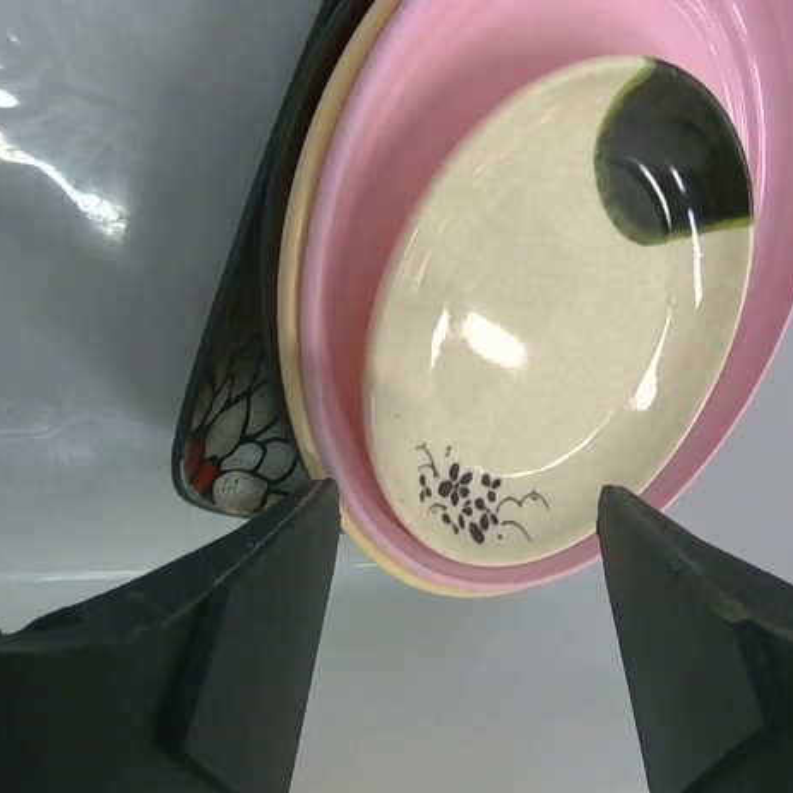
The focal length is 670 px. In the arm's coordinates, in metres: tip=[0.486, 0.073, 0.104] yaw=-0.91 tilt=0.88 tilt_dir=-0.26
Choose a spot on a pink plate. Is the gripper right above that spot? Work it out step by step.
Pink plate: at (449, 59)
Spot straight below the gripper: (394, 460)
Gap right in the image ~ 0.012 m
Gap up in the image ~ 0.089 m
Image right, in the arm's axes = (cos(yaw), sin(yaw)) = (cos(-0.91), sin(-0.91)) = (0.614, -0.790)
Image up, in the arm's axes = (-sin(yaw), cos(yaw)) = (0.790, 0.614)
Move = gap right * image right + gap up * image up = 0.012 * (0.614, -0.790) + 0.089 * (0.790, 0.614) = (0.078, 0.045) m
Goal = tip + move = (0.486, 0.073) + (0.078, 0.045) = (0.564, 0.118) m
Distance to move = sqrt(0.078**2 + 0.045**2) = 0.090 m
Lined up (within 0.02 m)? 0.090 >= 0.02, so no
